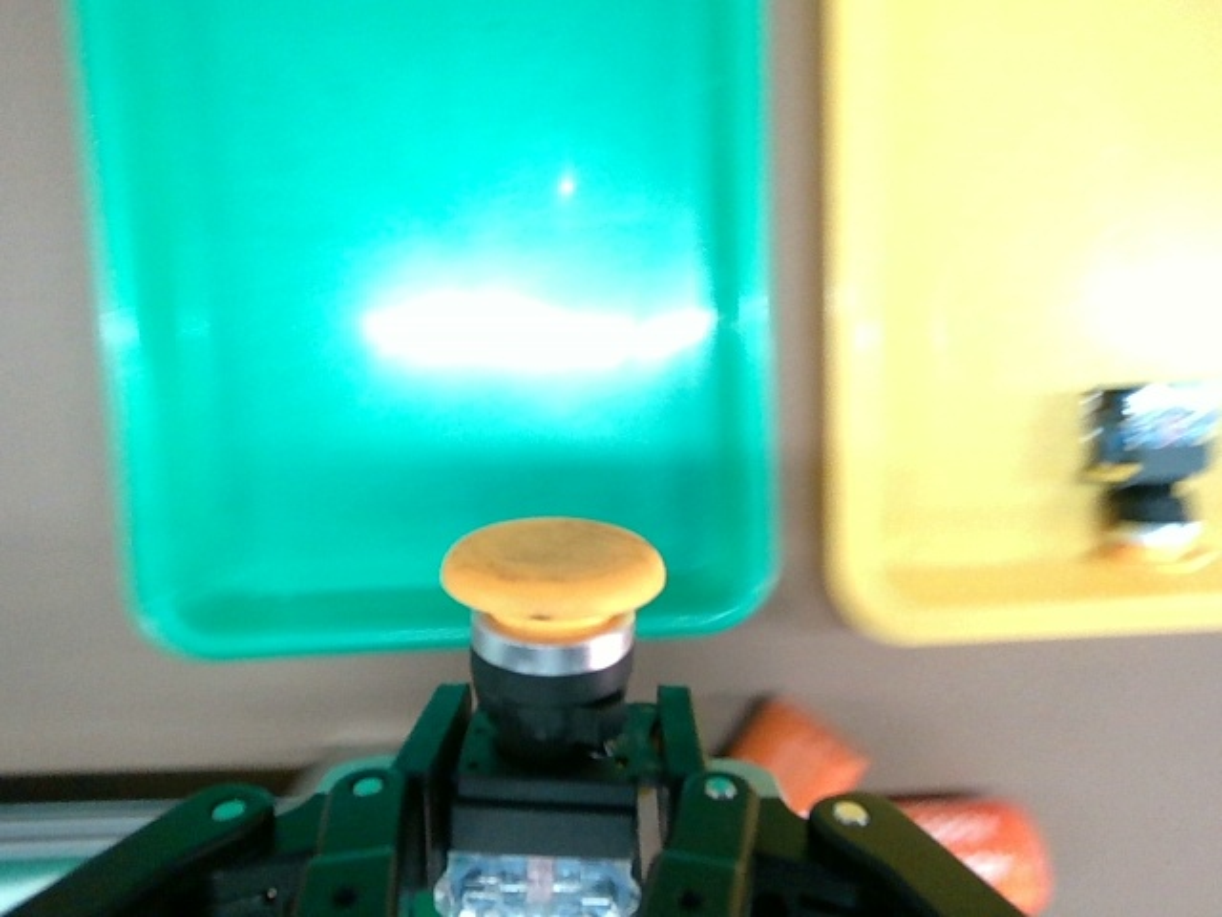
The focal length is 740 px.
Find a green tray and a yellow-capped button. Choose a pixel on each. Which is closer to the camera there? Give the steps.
Green tray: at (434, 256), depth ≈ 30.0 cm
Yellow-capped button: at (558, 581), depth ≈ 12.7 cm
Compare the depths: 12.7 < 30.0
Answer: yellow-capped button
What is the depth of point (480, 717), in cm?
13.7
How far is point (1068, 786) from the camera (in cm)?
34.0
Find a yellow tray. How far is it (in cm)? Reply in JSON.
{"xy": [1024, 148], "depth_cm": 30.8}
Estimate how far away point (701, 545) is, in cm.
31.8
